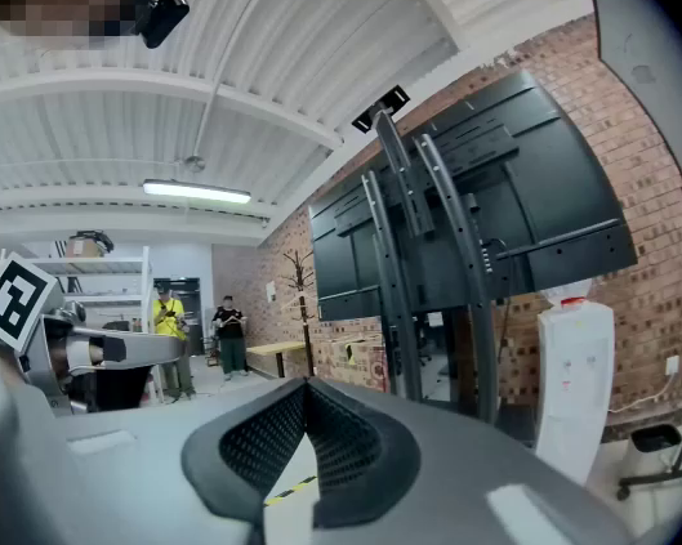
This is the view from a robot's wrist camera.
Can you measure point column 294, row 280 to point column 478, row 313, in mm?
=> My estimate is 2161 millimeters.
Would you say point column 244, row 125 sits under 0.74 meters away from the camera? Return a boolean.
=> false
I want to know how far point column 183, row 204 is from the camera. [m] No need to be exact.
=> Looks like 2.10 meters.
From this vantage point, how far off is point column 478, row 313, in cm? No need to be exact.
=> 40 centimeters, roughly.
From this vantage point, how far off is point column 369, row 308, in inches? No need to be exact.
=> Somewhere near 28 inches.
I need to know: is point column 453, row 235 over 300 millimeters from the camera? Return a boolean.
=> true
